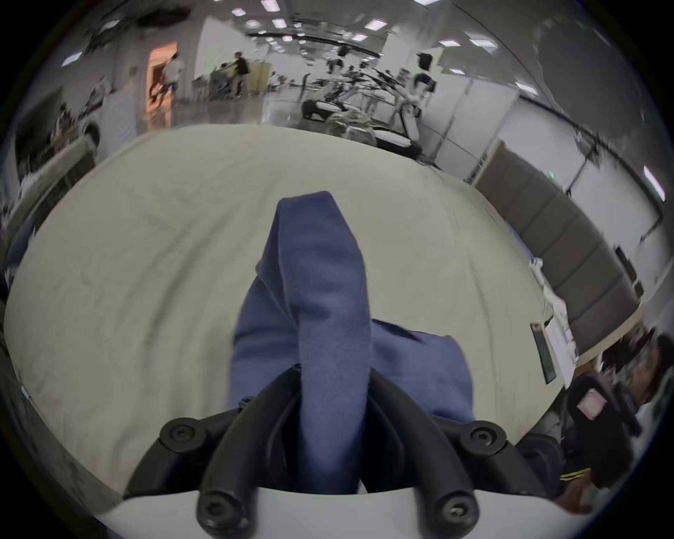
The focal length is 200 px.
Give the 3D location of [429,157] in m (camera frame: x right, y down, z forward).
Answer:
(1.664, -2.037, 2.972)

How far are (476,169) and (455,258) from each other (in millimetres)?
2673

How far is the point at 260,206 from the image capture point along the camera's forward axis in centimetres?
34.1

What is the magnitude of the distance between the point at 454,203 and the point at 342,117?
3.531ft

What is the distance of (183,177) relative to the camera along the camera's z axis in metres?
0.351

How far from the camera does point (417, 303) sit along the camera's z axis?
293 mm

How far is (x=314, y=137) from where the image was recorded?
29.00 inches

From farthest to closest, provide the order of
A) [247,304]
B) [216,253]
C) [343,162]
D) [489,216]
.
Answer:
[489,216]
[343,162]
[216,253]
[247,304]

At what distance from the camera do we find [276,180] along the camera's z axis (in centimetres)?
41.3

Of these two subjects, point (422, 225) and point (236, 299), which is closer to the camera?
point (236, 299)

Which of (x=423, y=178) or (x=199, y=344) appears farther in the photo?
(x=423, y=178)

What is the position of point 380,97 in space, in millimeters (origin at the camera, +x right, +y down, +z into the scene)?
(762, -3038, 2586)

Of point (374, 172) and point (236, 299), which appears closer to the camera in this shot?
point (236, 299)

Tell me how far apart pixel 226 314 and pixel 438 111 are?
426.9 cm

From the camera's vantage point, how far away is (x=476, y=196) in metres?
0.878

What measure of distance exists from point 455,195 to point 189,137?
44.71 inches

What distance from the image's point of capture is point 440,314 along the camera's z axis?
290 millimetres

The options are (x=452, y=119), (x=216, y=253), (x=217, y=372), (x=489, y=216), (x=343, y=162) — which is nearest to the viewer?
(x=217, y=372)

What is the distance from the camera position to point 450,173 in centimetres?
253.8

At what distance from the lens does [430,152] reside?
294.8 centimetres

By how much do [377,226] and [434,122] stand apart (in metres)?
3.926

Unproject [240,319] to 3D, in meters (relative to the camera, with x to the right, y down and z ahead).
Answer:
(-0.110, 0.056, 0.207)

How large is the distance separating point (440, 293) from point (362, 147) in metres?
0.769
